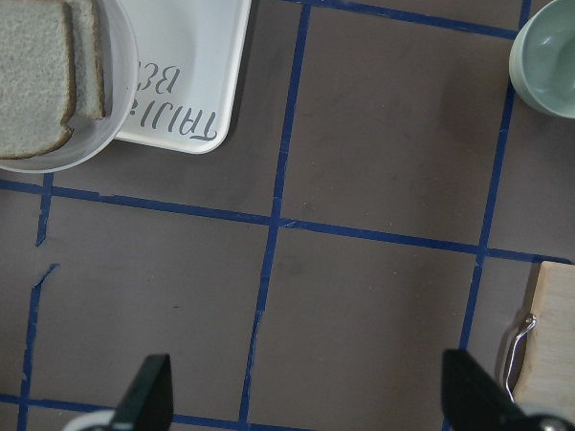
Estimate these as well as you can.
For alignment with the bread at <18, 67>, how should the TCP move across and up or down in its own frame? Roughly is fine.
left by 0.22 meters, up by 0.15 meters
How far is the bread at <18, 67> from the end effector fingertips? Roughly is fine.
0.34 meters
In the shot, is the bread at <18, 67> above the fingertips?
yes
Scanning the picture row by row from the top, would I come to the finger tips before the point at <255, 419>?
yes
